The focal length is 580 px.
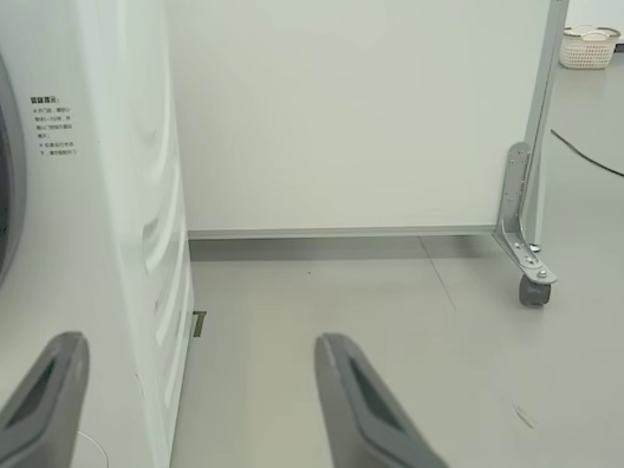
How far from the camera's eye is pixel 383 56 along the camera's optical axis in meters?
1.020

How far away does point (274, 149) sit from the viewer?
1.053 metres

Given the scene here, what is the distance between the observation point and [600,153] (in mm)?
1772

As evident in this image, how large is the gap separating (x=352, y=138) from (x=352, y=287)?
0.258 metres

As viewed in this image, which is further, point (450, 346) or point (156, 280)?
point (450, 346)

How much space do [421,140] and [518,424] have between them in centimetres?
50.9

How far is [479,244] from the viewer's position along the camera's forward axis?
126.2 centimetres

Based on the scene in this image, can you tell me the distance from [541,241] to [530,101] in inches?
12.15

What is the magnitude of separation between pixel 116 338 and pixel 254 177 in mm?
598

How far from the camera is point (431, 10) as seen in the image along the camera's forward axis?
1004 mm

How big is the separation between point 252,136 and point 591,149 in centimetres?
113.9

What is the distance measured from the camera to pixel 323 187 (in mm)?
1094

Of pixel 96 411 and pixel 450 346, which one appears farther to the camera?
pixel 450 346

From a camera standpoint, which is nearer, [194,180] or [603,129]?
[194,180]

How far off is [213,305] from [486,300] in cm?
46.3

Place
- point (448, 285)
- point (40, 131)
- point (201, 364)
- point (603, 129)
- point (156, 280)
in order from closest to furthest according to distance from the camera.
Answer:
point (40, 131) → point (156, 280) → point (201, 364) → point (448, 285) → point (603, 129)

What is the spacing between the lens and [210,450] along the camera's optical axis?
698 millimetres

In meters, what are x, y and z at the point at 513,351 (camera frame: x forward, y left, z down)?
(0.921, -0.290, 0.176)

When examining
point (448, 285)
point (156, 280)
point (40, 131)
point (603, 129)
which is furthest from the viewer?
point (603, 129)

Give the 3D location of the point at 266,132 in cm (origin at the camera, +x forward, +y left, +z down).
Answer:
(104.2, 8.3, -17.1)

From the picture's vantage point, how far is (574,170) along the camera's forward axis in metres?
1.657

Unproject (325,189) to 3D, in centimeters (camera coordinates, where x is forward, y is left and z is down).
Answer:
(109.6, -1.8, -7.8)

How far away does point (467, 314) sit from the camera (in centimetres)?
101.7
